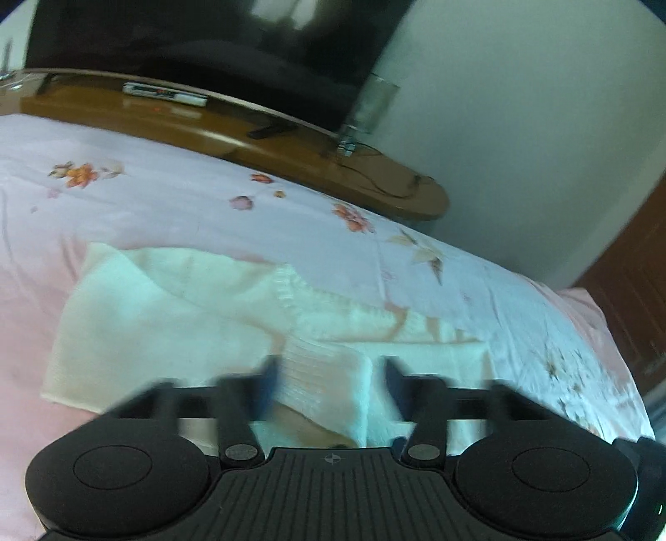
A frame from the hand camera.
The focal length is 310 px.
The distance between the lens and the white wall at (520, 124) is 98 centimeters.
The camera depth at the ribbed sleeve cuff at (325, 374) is 24 centimeters.
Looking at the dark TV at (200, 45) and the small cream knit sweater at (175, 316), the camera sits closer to the small cream knit sweater.
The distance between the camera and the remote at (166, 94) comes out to 67 centimeters.
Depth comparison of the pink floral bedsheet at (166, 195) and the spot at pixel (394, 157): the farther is the spot at pixel (394, 157).
